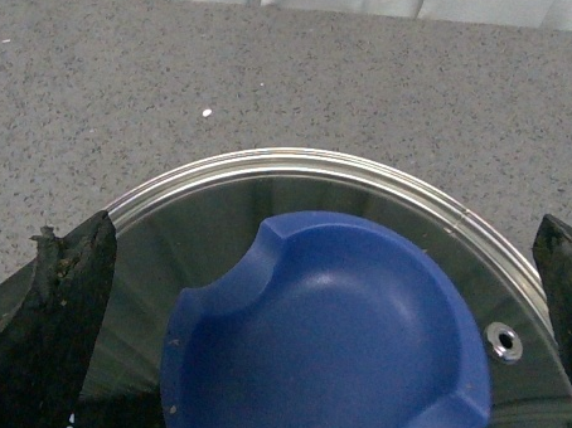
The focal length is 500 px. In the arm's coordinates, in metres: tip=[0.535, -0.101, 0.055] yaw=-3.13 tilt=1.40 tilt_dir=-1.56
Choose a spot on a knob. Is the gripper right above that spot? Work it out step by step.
Knob: pixel (326, 322)
Where the gripper would land: (324, 241)
Gap right in the image ≈ 0.001 m
Gap up in the image ≈ -0.013 m
Image right, in the arm's axes = (cos(yaw), sin(yaw)) = (cos(-3.13), sin(-3.13)) = (-1.000, -0.012)
Image up, in the arm's axes = (-sin(yaw), cos(yaw)) = (0.012, -1.000)
Move = gap right × image right + gap up × image up = 0.001 × (-1.000, -0.012) + (-0.013) × (0.012, -1.000) = (-0.001, 0.013) m
New position = tip + move = (0.535, -0.101) + (-0.001, 0.013) = (0.534, -0.088) m
Distance to move = √((-0.001)² + 0.013²) = 0.013 m
Lined up (within 0.02 m)? 0.013 < 0.02, so yes
